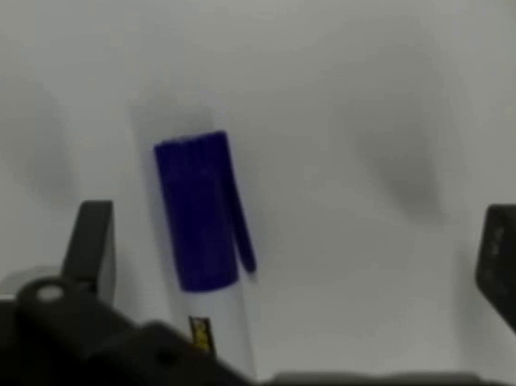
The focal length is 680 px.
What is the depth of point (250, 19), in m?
0.174
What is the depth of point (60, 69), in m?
0.176
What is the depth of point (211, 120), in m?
0.177
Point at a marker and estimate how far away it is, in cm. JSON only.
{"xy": [204, 214], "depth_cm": 16.5}
